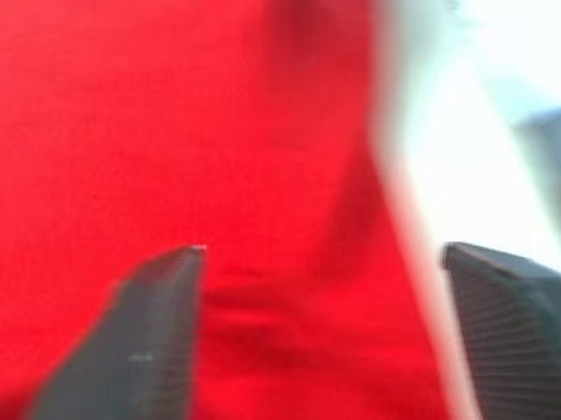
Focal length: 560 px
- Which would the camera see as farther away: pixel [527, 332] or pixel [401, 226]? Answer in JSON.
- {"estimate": "pixel [401, 226]"}
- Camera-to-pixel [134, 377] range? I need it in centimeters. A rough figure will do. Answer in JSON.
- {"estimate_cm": 6}
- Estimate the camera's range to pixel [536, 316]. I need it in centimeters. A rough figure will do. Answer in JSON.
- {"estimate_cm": 7}
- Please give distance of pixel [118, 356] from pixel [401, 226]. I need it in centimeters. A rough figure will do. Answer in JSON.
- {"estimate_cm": 15}
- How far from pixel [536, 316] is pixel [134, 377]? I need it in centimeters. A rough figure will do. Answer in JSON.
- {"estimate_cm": 5}
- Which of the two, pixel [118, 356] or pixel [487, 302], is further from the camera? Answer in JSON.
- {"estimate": "pixel [487, 302]"}
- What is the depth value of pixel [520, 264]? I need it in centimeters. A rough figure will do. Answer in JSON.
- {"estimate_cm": 8}
